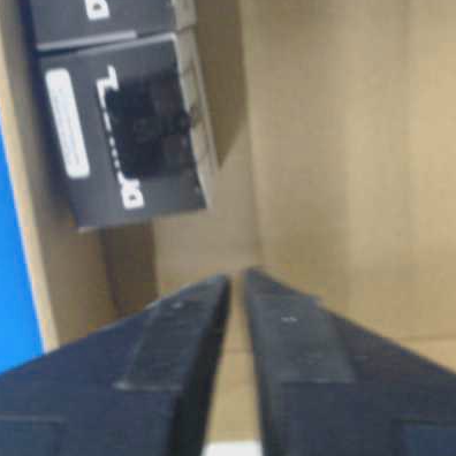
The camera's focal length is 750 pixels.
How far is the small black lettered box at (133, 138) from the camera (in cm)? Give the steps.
Actual size ≈ 5.9 cm
Edge pixels: (116, 44), (148, 219)
Size in the image = √((148 − 116)² + (219 − 44)²) = 178 px
Distance from the camera = focal length × actual size ÷ size in the image = 750 × 5.9 ÷ 178 = 24.9 cm
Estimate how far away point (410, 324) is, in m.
0.32
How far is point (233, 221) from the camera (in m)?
0.31
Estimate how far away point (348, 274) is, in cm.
31.5
